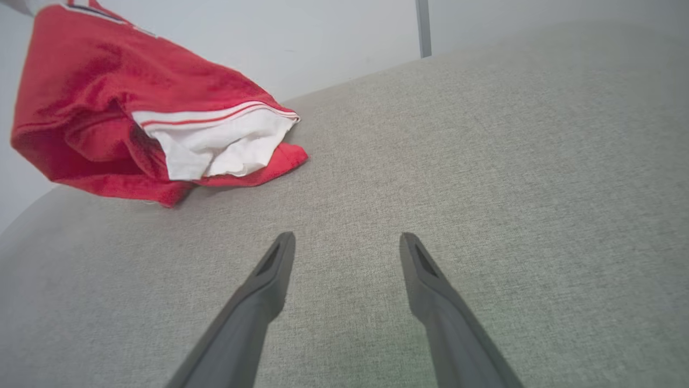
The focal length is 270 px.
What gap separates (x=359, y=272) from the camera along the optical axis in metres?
0.174

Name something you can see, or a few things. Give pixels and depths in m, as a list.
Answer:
- garment [107,108]: 0.211 m

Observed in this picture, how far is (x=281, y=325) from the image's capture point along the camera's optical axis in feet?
0.552

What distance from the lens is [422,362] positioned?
0.446 ft

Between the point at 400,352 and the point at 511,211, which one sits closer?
the point at 400,352

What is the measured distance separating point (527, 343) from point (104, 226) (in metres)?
0.407

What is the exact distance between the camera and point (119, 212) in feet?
1.004

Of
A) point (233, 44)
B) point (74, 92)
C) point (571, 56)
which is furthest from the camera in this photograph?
point (233, 44)

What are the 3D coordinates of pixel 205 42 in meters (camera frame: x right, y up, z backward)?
(-0.280, 0.347, -0.521)

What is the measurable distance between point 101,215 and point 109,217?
0.022 meters

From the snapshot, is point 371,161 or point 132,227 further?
point 132,227

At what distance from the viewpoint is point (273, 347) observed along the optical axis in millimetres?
162

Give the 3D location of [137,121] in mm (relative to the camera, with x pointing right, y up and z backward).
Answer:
(-170, 76, -212)

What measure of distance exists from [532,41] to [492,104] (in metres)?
0.155

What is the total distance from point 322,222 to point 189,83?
0.591 feet

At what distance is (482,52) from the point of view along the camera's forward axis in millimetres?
316

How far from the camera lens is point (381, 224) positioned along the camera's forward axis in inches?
7.49

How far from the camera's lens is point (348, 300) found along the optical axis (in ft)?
0.542
